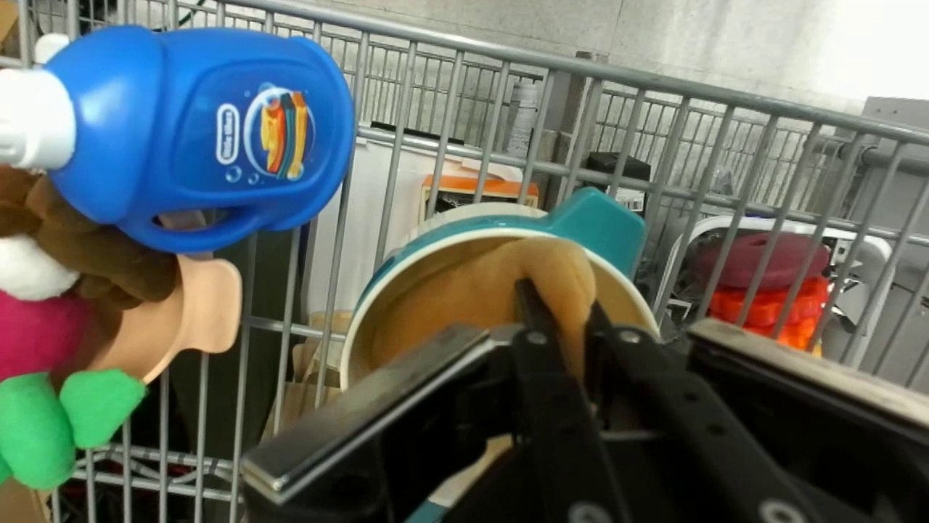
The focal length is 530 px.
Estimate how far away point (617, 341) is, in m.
0.126
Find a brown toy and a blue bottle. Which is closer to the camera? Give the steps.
Brown toy: at (127, 271), depth ≈ 19.1 cm
Blue bottle: at (191, 118), depth ≈ 15.3 cm
Comparison: 15.3 < 19.1
Answer: blue bottle
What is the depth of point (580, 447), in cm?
8.4
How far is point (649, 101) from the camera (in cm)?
80.2
